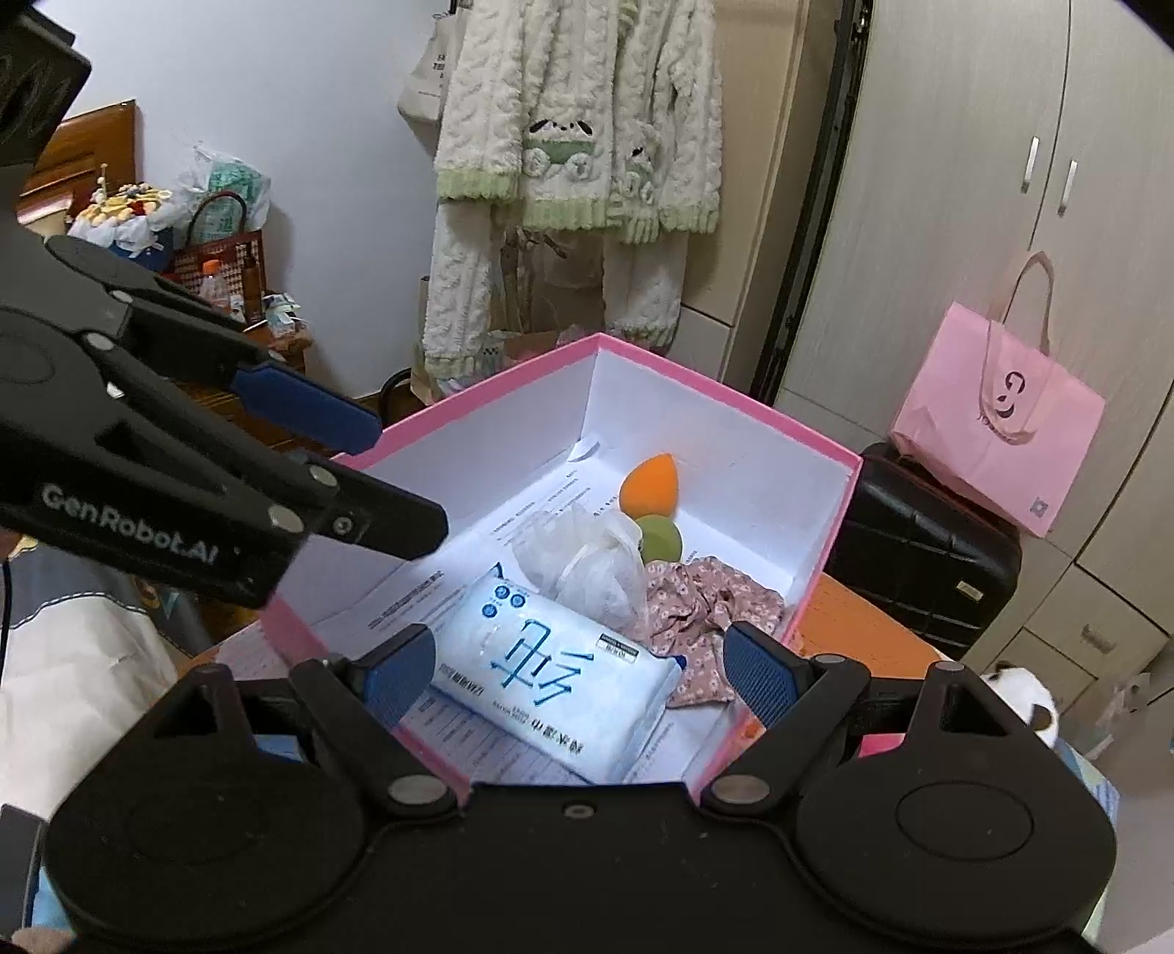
Need the closer of the black suitcase and the tissue pack to the camera. The tissue pack
Guess the length of the tissue pack. [cm] A rough figure will do. 12 cm
